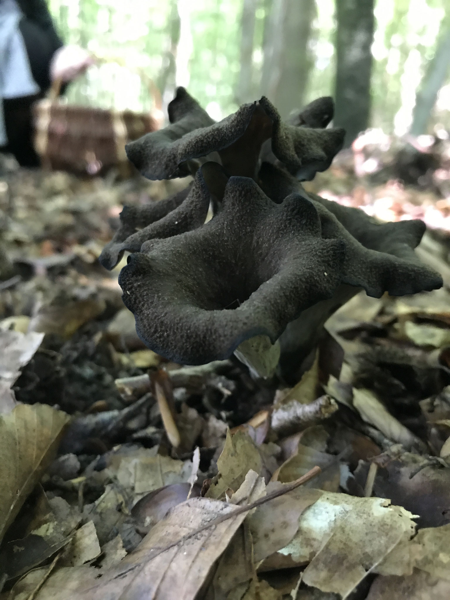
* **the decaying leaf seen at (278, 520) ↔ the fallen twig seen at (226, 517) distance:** 1.3 cm.
